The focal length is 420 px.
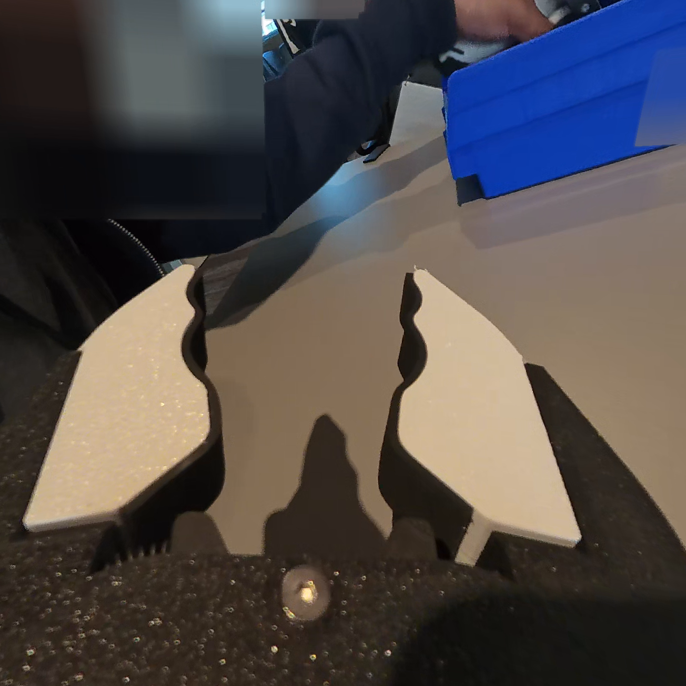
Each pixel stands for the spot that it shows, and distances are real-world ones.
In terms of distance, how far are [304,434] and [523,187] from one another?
0.823ft

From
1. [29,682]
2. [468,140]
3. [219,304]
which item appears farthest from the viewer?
[219,304]

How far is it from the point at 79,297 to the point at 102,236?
5.8 cm

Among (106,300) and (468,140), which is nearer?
(468,140)

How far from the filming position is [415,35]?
313mm

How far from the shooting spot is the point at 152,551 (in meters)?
0.070

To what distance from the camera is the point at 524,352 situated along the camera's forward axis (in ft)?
0.725

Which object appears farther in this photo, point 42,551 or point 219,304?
point 219,304

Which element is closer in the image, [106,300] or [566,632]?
[566,632]

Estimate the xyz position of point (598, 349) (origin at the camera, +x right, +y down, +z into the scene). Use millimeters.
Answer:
(115, 1, 207)

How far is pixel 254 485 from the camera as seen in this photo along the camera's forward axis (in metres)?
0.223

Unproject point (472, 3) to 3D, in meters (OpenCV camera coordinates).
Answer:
(0.100, -0.266, 0.314)

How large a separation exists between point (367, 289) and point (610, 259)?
14.8 cm

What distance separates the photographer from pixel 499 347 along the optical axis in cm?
10.0

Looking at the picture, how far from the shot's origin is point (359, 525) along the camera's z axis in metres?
0.188

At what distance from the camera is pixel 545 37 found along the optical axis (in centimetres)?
24.7

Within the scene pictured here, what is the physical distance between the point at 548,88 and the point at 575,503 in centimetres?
29.2

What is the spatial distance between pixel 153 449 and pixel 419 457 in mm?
44

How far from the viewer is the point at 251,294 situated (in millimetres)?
387

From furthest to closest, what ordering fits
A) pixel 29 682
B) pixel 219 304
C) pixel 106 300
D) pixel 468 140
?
pixel 219 304
pixel 106 300
pixel 468 140
pixel 29 682

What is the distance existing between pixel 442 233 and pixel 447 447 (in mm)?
284

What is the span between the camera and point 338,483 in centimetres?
20.7

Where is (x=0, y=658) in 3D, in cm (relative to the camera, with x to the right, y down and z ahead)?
(-3.6, 3.2, 4.5)
